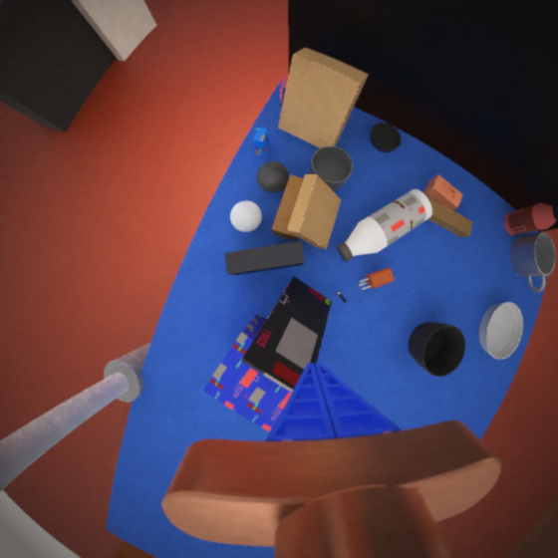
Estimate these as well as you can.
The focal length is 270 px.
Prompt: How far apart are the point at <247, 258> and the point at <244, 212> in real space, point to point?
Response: 3.1in

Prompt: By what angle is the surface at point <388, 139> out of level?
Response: 1°

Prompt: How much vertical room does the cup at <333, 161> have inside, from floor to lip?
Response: 1.5in

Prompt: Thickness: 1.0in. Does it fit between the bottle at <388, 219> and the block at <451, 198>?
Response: Yes

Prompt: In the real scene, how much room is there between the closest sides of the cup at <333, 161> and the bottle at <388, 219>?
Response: 2.7in

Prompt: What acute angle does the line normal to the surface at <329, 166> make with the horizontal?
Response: 90°

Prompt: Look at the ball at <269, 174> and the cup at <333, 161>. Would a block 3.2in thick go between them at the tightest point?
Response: No

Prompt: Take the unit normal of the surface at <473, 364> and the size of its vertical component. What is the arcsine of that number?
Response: 90°

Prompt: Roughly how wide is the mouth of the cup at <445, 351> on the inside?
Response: 3.3in

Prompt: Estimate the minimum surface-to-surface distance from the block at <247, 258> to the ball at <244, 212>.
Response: 1.4in

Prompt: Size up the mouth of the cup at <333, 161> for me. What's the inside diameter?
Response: 2.5in

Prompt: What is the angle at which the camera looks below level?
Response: 88°

